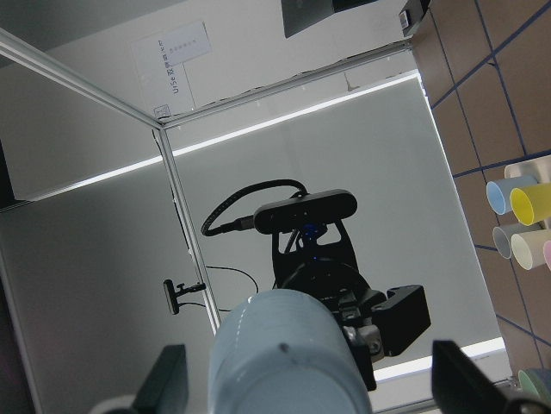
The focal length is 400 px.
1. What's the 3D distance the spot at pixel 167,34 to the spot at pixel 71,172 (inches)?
45.0
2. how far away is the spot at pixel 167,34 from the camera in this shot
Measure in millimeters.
2725
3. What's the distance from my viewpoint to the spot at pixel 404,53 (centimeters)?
139.0
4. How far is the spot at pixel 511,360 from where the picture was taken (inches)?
51.1
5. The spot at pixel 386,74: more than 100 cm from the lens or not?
yes
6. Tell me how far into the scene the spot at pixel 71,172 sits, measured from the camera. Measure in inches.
106.5
